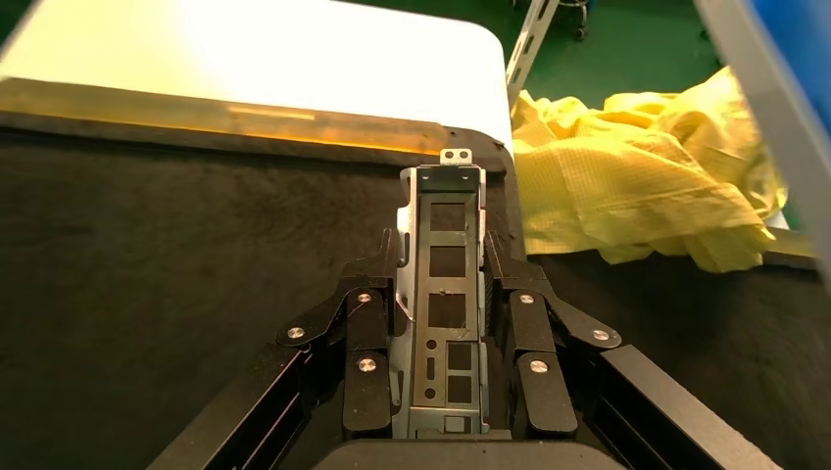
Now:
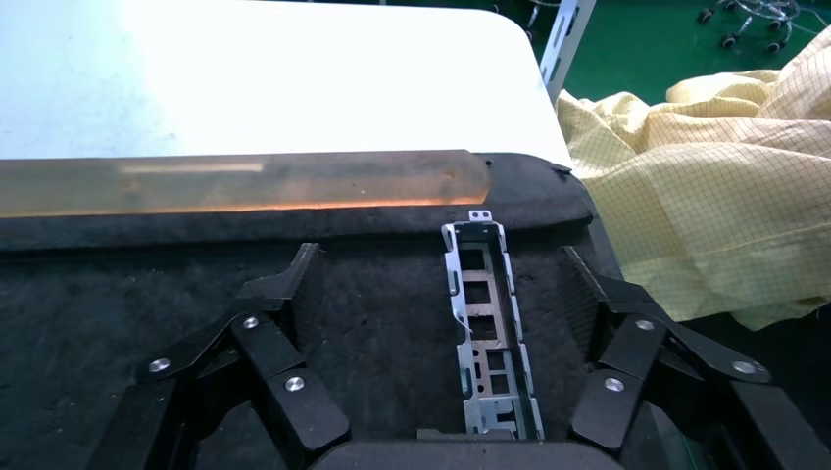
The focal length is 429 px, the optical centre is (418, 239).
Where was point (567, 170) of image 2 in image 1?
[502, 144]
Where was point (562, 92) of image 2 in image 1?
[523, 92]
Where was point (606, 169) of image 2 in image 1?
[532, 148]
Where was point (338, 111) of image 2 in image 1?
[361, 87]
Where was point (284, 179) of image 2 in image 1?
[325, 126]
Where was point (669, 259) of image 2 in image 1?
[564, 212]
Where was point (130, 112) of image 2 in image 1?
[228, 71]
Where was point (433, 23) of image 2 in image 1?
[435, 30]
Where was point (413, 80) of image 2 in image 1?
[414, 71]
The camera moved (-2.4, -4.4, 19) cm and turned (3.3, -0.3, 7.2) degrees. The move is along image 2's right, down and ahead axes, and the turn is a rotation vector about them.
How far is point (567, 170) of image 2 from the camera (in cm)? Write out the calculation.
In image 1: (502, 144)
Lens distortion: small
With the camera's turn undone = (502, 144) rotated by (-3.3, 0.3, -7.2) degrees = (492, 160)
Parallax in x = 492 - 567 = -75 px
Pixels from centre = 492 - 418 = 74 px
Depth = (focal length * move right - pixels from centre * move ahead) / parallax = (429 * (-2.4) - 74 * 19) / (-75) = (-1029.6 - 1406) / (-75) = -2435.6 / (-75) = 32.5 cm
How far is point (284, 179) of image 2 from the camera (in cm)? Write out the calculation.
In image 1: (325, 126)
Lens distortion: small
With the camera's turn undone = (325, 126) rotated by (-3.3, 0.3, -7.2) degrees = (317, 164)
Parallax in x = 317 - 284 = 33 px
Pixels from centre = 317 - 418 = -101 px
Depth = (focal length * move right - pixels from centre * move ahead) / parallax = (429 * (-2.4) - (-101) * 19) / 33 = (-1029.6 - (-1919)) / 33 = 889.4 / 33 = 27.0 cm
